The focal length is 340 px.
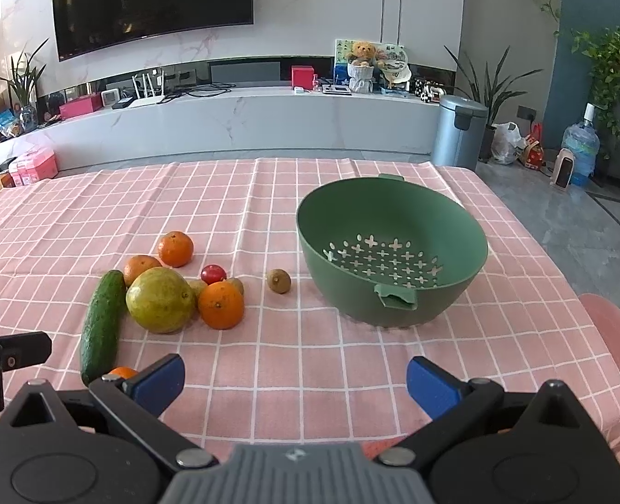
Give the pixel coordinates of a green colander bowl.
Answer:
[391, 260]

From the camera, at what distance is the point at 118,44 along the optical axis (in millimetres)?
1429

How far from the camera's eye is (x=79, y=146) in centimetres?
160.2

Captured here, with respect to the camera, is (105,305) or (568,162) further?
(568,162)

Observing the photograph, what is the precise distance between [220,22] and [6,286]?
164.1 cm

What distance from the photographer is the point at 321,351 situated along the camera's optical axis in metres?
0.297

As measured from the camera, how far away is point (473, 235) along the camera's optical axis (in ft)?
1.059

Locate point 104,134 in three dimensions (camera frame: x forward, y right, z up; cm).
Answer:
(158.6, -112.2, 67.2)

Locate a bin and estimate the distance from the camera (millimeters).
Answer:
(459, 132), 1388 millimeters

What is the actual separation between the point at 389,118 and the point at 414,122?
0.139 meters

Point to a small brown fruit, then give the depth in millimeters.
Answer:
(278, 280), 344 millimeters

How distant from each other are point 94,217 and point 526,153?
87.80 inches

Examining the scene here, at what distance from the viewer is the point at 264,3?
1.462m

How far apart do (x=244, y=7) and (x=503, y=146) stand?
1.625 metres

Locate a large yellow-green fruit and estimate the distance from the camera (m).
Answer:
(160, 299), 0.273 m

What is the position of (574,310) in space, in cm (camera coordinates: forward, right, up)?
(33.8, 33.8, -6.7)

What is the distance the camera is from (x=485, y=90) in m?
1.669

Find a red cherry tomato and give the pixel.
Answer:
[213,273]

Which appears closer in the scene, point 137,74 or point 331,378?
point 331,378

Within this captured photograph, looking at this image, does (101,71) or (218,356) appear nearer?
(218,356)

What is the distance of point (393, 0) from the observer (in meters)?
1.464

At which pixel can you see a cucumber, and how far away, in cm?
[102, 325], 27.1 cm

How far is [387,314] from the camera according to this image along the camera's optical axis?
0.276 m
